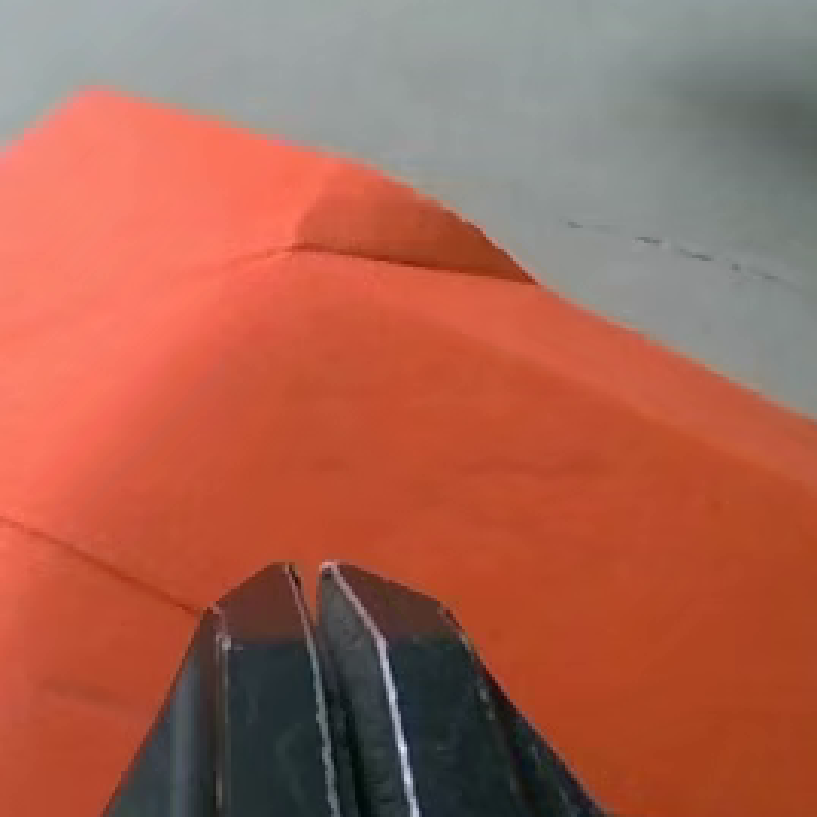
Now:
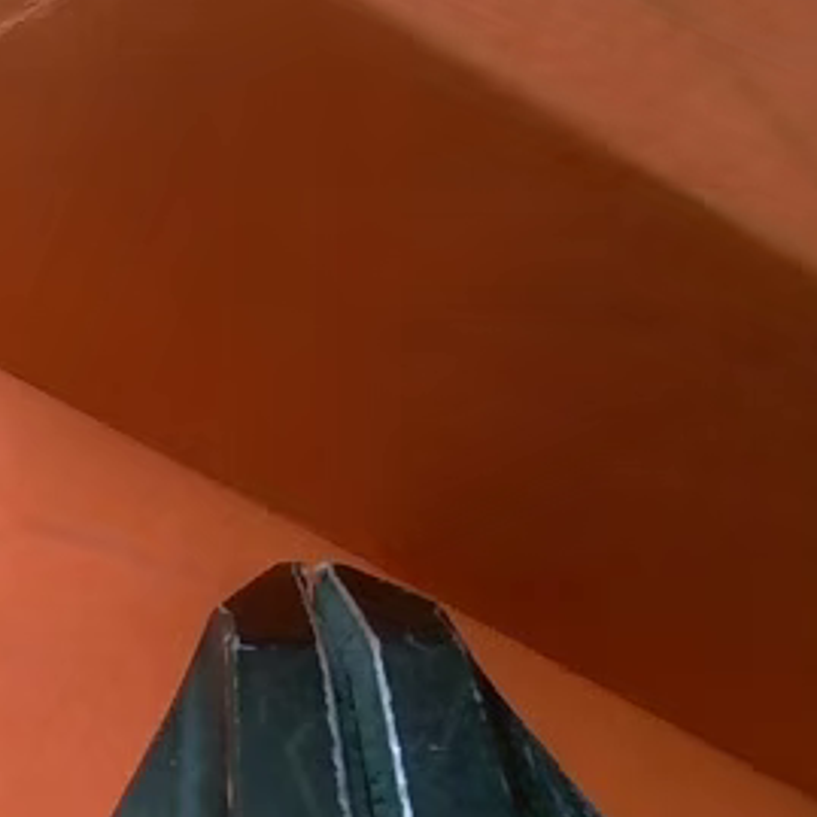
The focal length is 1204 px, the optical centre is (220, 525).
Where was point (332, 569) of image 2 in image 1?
on the gripper
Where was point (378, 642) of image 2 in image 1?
on the gripper
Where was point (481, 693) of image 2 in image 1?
on the gripper
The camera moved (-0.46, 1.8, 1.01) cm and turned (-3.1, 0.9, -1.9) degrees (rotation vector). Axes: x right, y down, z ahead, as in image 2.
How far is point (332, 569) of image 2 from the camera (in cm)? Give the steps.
In image 1: it moves with the camera, so can't triangulate
Depth by eye ≈ 8.2 cm
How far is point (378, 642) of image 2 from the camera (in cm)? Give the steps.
In image 1: it moves with the camera, so can't triangulate
Depth by eye ≈ 7.3 cm
